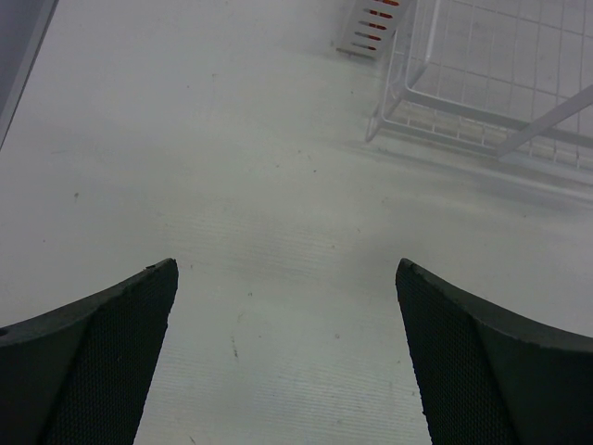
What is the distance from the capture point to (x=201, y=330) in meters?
0.332

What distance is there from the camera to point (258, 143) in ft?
1.227

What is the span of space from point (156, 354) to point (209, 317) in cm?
21.0

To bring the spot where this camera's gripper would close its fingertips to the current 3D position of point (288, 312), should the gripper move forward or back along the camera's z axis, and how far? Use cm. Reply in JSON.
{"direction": "forward", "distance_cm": 19.6}

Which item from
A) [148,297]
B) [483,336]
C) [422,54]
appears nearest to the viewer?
[483,336]

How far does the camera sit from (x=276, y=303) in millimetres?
344

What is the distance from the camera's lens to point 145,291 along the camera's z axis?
12.3 cm

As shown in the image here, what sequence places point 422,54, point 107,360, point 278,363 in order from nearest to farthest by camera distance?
1. point 107,360
2. point 422,54
3. point 278,363

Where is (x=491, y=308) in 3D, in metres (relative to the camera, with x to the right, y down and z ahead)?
(0.049, 0.021, 0.092)

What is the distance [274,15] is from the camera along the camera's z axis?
405mm

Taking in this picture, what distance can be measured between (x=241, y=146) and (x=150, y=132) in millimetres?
92

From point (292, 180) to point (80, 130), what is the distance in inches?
8.54

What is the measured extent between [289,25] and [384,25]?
115 mm

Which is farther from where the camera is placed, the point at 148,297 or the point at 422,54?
the point at 422,54

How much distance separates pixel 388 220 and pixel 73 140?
325mm

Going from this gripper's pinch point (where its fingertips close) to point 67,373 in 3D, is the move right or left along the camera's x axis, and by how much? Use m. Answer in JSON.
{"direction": "left", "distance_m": 0.047}

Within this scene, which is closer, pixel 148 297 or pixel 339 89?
pixel 148 297

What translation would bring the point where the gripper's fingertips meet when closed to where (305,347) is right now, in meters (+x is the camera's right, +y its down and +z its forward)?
(0.011, 0.090, 0.191)

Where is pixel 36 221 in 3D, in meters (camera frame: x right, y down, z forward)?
(-0.249, -0.004, 0.334)

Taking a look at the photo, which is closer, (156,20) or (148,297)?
(148,297)

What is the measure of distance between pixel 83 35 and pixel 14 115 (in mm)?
109

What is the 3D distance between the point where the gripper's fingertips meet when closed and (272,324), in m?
0.205

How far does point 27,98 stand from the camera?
35.6cm

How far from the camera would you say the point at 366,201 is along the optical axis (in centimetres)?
37.5

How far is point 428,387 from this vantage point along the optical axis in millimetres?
110

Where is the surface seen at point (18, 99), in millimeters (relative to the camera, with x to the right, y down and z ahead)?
(-284, -125, 356)

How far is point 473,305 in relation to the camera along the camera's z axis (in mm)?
93
